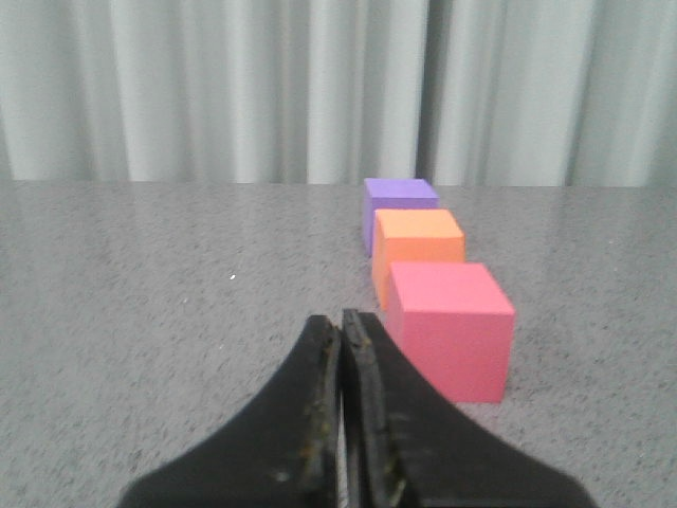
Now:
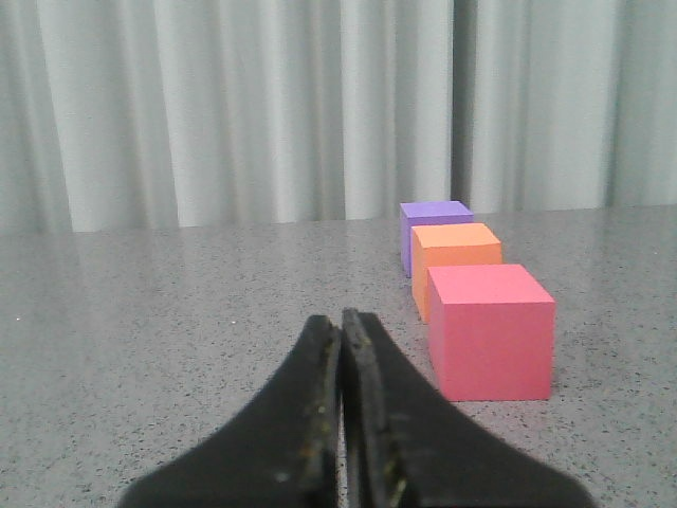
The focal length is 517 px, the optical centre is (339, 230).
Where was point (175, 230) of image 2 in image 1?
[124, 184]
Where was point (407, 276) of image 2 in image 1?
[368, 255]
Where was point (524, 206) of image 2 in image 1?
[486, 180]
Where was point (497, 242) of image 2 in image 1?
[461, 236]
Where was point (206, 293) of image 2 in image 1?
[157, 263]
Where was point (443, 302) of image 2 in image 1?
[406, 306]
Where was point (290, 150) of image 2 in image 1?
[253, 107]
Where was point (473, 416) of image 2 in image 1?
hidden
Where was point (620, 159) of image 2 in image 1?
[584, 138]
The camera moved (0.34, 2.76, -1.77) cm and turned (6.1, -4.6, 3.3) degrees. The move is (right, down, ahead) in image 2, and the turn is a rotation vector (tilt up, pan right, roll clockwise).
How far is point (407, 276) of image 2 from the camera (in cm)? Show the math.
In image 1: (368, 255)
Lens distortion: small
Without the rotation = (368, 255) rotated by (-6.1, 4.6, -3.3) degrees = (414, 308)
Disparity in y = 308 − 276 = 32 px
Pixels from centre = 308 − 230 = 78 px
Depth = (focal length × move down − pixels from centre × move ahead) ÷ disparity = (517 × 2.76 − 78 × (-1.77)) ÷ 32 = (1426.92 − (-138.06)) ÷ 32 = 1564.98 ÷ 32 = 48.9 cm
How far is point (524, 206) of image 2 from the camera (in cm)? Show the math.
In image 1: (486, 180)
Lens distortion: small
Without the rotation = (486, 180) rotated by (-6.1, 4.6, -3.3) degrees = (529, 225)
Disparity in y = 225 − 206 = 19 px
Pixels from centre = 225 − 230 = -5 px
Depth = (focal length × move down − pixels from centre × move ahead) ÷ disparity = (517 × 2.76 − (-5) × (-1.77)) ÷ 19 = (1426.92 − 8.85) ÷ 19 = 1418.07 ÷ 19 = 74.6 cm
